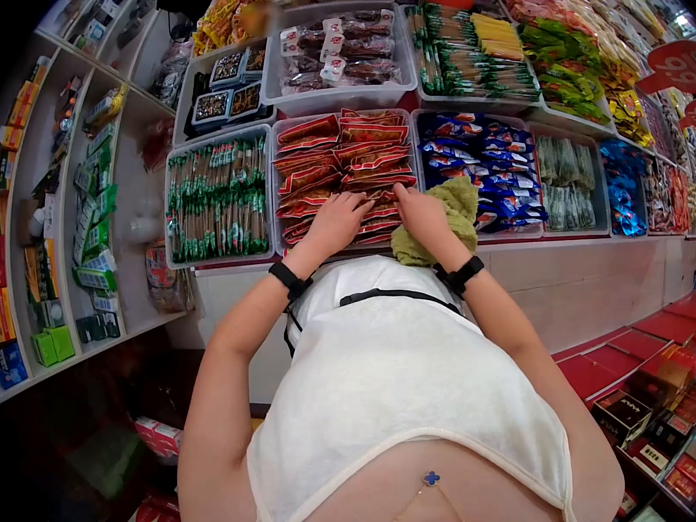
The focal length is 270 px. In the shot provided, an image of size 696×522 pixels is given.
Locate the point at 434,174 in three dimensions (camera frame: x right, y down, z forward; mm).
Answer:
(173, -177, 506)

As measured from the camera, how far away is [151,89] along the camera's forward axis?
0.887m

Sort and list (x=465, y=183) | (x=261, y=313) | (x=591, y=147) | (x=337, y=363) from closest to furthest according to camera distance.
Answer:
(x=337, y=363) < (x=261, y=313) < (x=465, y=183) < (x=591, y=147)

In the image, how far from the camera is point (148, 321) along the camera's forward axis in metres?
1.040

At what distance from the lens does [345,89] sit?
0.433 metres

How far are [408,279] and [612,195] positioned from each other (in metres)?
0.715

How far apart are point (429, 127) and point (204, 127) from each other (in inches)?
21.16

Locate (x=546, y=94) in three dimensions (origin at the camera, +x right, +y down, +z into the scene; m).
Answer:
(0.442, -0.389, 0.396)

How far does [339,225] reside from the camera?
0.432 metres

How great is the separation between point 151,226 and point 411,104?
52.06 inches

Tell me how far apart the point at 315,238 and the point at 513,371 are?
0.332 metres

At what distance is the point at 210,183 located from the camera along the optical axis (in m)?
0.531

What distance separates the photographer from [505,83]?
15.37 inches

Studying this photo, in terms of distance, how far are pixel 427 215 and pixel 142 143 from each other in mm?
1435

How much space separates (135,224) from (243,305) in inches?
43.48

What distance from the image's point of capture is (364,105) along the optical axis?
508 mm

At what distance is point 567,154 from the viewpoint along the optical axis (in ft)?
1.671

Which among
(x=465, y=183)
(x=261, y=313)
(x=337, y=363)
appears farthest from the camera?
(x=465, y=183)

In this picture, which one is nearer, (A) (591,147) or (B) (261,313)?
(B) (261,313)

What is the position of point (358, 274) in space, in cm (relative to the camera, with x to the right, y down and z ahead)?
(1.5, 2.1, 40.2)

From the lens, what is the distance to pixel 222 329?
1.104ft

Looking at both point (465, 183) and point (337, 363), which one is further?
point (465, 183)

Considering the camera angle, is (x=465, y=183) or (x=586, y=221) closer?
(x=465, y=183)
